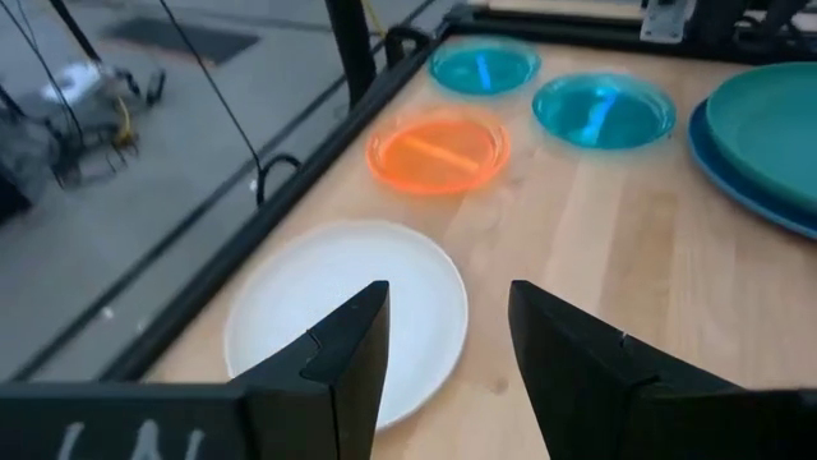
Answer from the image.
Q: how far are the fingertips from the white plate located at [347, 254]?
11.0 in

Q: how far are the fingertips from the orange plate located at [438, 151]?
15.0 in

Q: how far are the fingertips from the blue plate located at [789, 216]?
15.2 in

